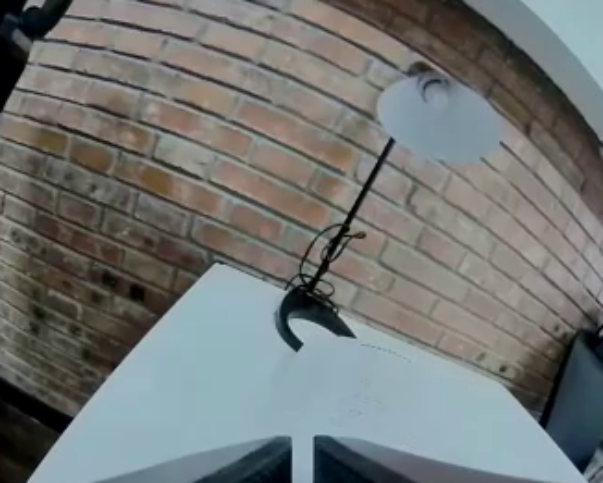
Q1. depth of the spot at pixel 339,226
In m, please. Answer in JSON.
A1. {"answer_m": 0.545}

Q2. How far back from the lens is the lamp at 439,117? In m, please. Answer in JSON.
A2. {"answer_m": 0.318}

Q3. Give the 3D distance separating the spot at pixel 539,461 and the table at 171,385. In m, please. Answer in JSON.
A3. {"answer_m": 0.609}

